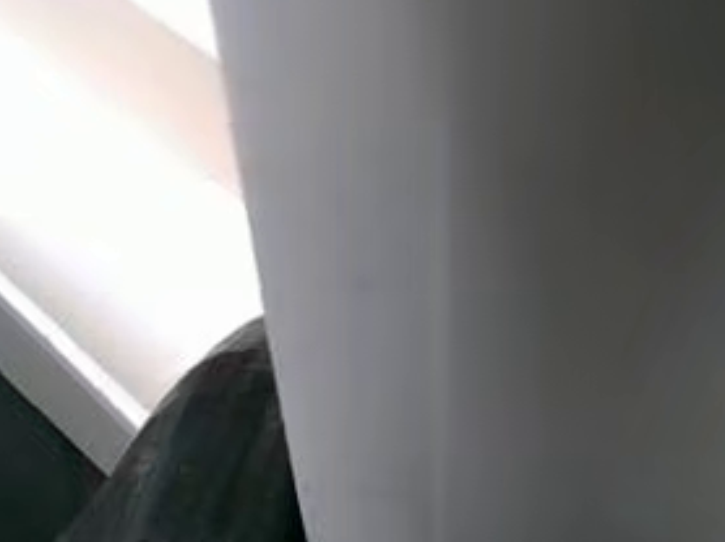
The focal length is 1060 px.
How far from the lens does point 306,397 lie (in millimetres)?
59

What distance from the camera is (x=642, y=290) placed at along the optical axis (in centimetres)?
5.4

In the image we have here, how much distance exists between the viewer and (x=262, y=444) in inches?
2.62

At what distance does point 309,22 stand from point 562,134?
15mm

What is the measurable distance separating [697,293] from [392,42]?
0.02m

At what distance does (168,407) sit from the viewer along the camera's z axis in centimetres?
7.3

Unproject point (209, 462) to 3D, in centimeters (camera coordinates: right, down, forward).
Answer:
(-0.9, 1.2, 6.6)

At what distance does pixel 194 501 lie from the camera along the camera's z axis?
64 millimetres

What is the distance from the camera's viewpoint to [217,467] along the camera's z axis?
0.07 metres

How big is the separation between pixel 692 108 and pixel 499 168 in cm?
1.0

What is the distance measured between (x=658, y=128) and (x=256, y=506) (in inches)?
1.27

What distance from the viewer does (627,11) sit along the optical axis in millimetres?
46

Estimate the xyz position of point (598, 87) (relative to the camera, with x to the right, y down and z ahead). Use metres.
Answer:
(0.011, -0.009, 0.049)

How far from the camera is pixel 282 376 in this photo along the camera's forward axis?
0.06 m

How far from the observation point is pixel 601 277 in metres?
0.05

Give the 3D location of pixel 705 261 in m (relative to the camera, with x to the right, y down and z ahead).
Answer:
(0.018, 0.000, 0.053)
